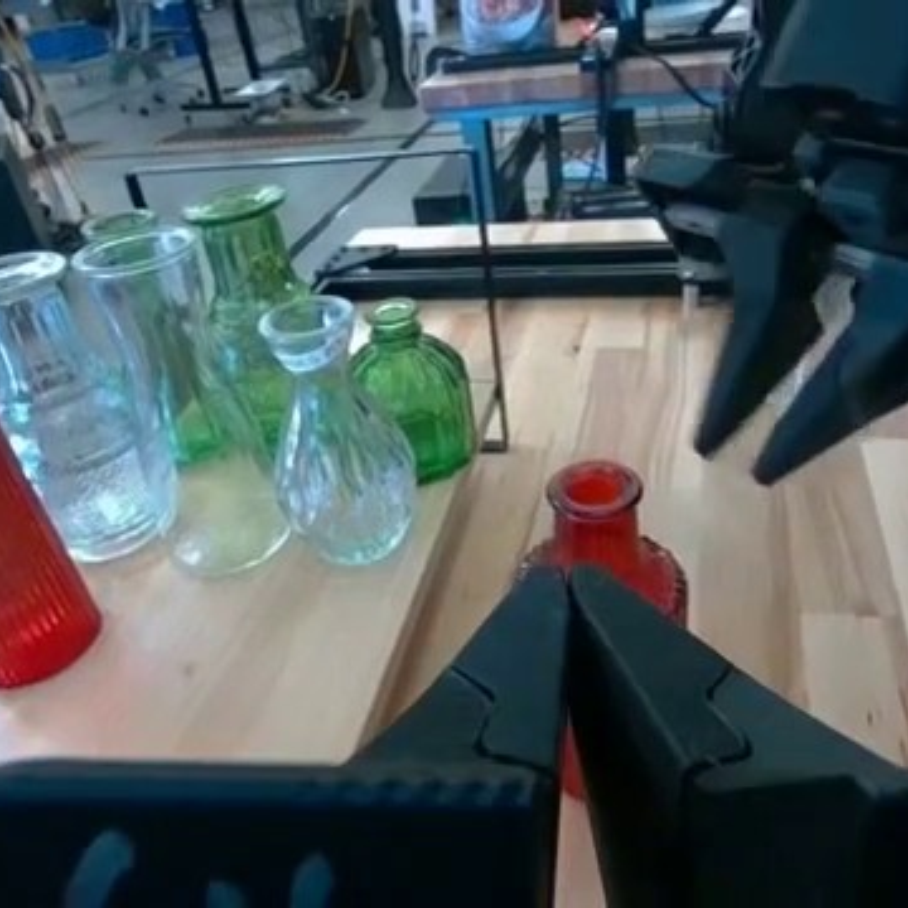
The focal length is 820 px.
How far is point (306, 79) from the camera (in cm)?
545.4
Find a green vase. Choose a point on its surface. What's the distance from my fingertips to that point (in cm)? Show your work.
Where the fingertips would meet: pixel (573, 604), depth ≈ 11.0 cm
Green vase: pixel (409, 374), depth ≈ 40.0 cm
Forward = object depth − fingertip depth = 40.0 − 11.0 = 29.0 cm
Right of the fingertips ≈ -5.3 cm
Down from the fingertips ≈ -6.2 cm
Distance = √(forward² + right² + down²) = √(29.0² + (-5.3)² + (-6.2)²) = 30.1 cm
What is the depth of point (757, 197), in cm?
27.7
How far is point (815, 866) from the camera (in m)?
0.043
